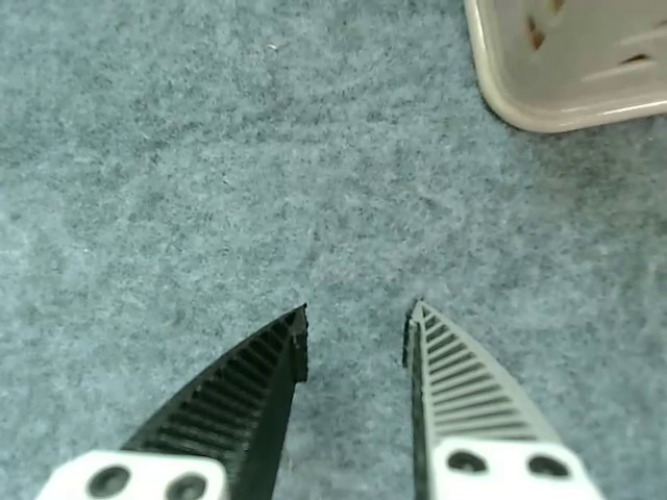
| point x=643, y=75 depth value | 4 in |
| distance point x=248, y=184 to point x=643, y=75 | 4 in |
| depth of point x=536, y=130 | 5 in |
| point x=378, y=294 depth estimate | 5 in |
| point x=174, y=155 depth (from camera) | 5 in |
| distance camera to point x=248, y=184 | 5 in |
